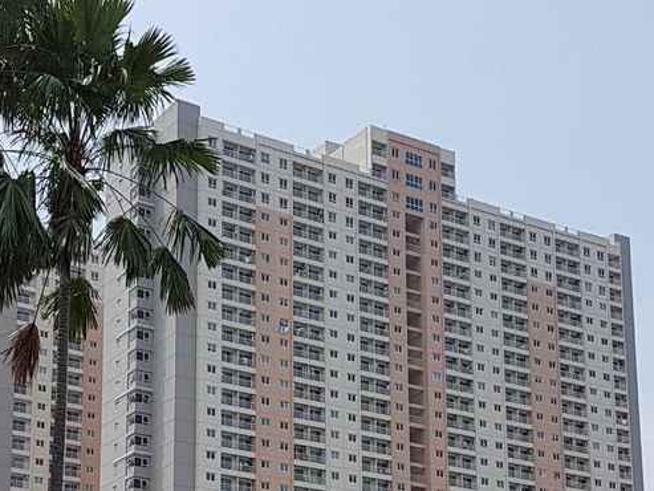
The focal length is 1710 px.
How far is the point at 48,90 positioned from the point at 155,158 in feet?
7.75

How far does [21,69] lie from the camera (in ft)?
80.8

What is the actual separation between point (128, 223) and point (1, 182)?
2.36 metres

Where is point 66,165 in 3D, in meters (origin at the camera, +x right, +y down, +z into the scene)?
(-3.67, -1.13, 24.14)

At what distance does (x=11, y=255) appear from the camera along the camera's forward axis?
23218mm

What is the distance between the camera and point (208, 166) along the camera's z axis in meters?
26.3

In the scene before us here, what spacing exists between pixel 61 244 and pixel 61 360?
163 centimetres

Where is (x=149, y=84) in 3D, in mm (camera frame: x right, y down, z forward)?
(-2625, -2380, 25275)

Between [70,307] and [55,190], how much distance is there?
226 centimetres

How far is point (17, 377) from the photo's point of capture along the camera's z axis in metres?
24.8

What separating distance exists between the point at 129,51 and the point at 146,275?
3.31 meters

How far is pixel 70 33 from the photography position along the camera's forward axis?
80.8ft

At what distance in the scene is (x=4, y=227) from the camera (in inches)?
894

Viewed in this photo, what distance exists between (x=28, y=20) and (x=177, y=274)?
169 inches

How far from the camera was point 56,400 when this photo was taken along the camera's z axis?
25139 mm

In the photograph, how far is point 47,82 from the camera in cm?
2397

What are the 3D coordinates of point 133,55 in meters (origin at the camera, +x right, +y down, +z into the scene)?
(-2.86, -2.81, 25.24)

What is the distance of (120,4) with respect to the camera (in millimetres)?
24823
